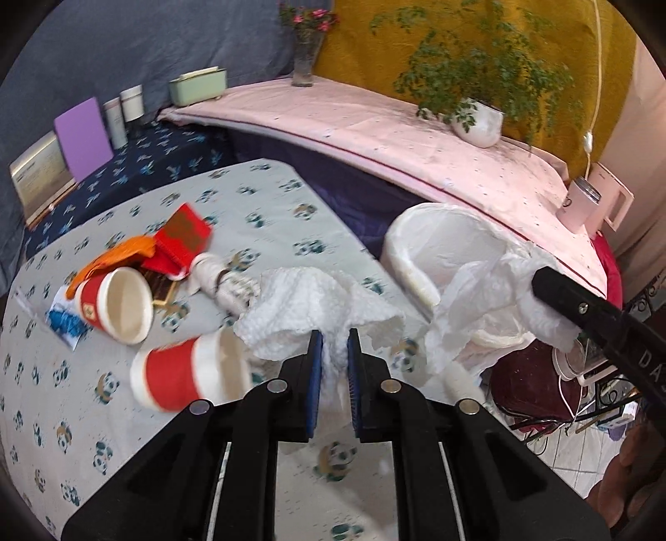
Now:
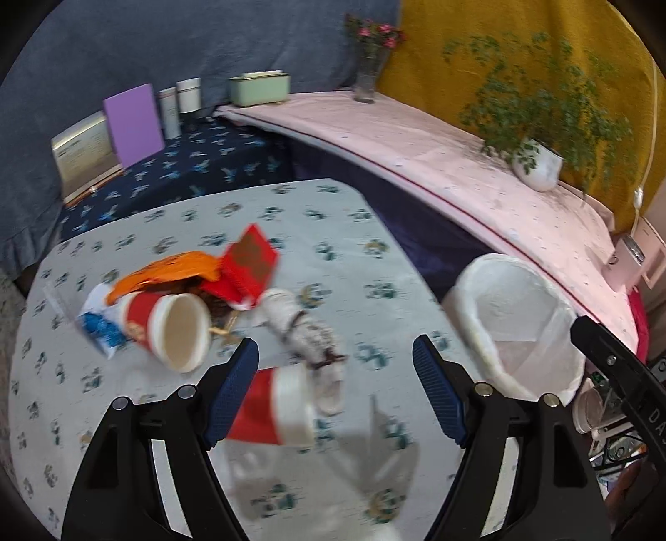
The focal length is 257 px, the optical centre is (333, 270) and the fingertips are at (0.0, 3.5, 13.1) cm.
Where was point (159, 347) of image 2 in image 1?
[108, 322]
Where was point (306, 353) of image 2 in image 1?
[235, 309]
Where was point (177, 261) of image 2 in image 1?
[119, 246]
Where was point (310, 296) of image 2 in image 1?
[241, 260]
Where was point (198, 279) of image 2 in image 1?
[139, 258]
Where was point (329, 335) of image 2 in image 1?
[251, 287]
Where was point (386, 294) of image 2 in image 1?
[315, 249]
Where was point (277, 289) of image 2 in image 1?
[204, 255]
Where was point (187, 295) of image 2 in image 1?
[125, 270]
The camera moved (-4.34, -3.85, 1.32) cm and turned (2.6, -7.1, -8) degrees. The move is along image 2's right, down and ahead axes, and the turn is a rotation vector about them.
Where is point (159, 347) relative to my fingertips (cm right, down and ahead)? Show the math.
In image 1: (108, 322)
Lens distortion: too large to triangulate
Depth by eye ≈ 16.3 cm
Right of the camera ≈ -13.9 cm
Down from the camera ≈ 6.2 cm
From the fingertips = (right, down, depth) - fingertips = (-13.9, 6.2, 16.3) - (0.0, 3.5, 13.1) = (-13.9, 2.7, 3.2) cm
Between the fingers? no
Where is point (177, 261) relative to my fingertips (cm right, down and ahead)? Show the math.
In image 1: (119, 246)
Lens distortion: too large to triangulate
Depth by eye ≈ 22.3 cm
Right of the camera ≈ -15.7 cm
Down from the camera ≈ -0.8 cm
From the fingertips = (right, down, depth) - fingertips = (-15.7, -0.8, 22.3) - (0.0, 3.5, 13.1) = (-15.7, -4.3, 9.2) cm
Between the fingers? no
